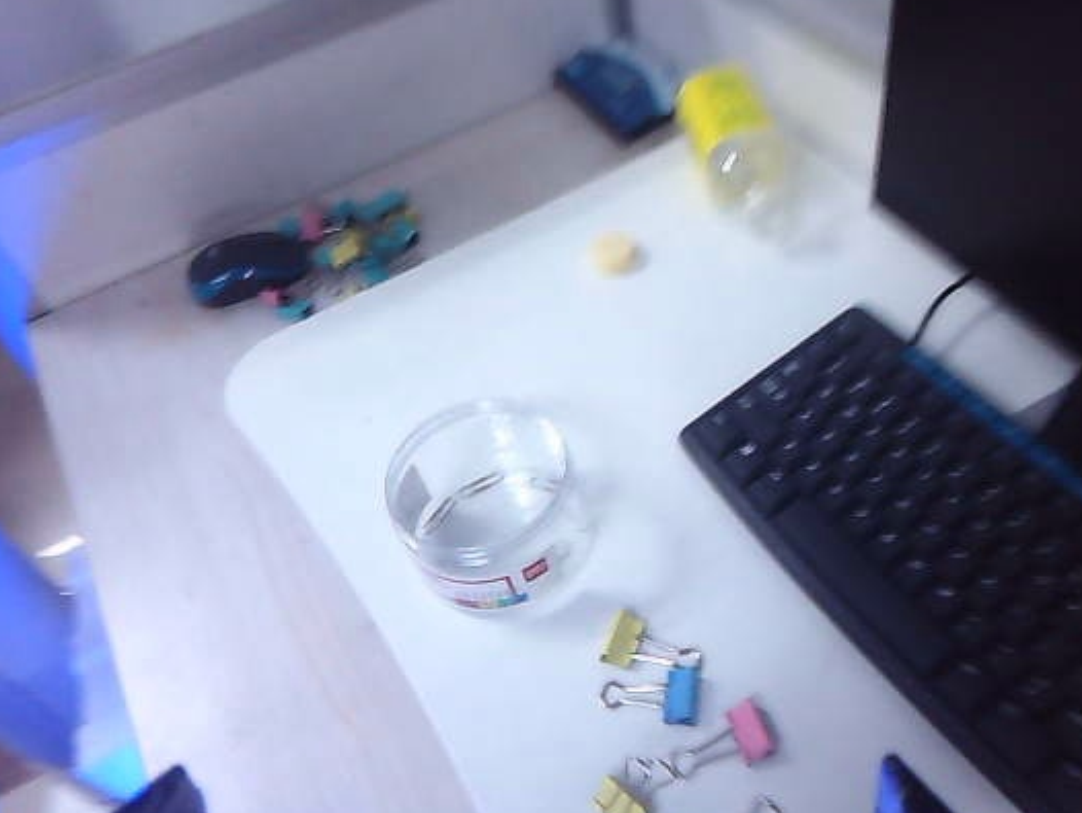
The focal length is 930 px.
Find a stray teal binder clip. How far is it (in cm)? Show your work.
Pixel: (675, 698)
Endpoints: (601, 695), (698, 695)
Size in pixels = 698 − 601 = 97 px
Actual size ≈ 4.9 cm
Distance from the camera = focal length × actual size ÷ size in pixels = 930 × 4.9 ÷ 97 = 47.0 cm
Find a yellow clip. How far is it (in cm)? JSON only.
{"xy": [616, 803], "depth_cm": 43.2}
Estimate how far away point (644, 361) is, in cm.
60.6
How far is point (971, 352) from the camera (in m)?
0.577
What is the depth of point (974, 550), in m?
0.462
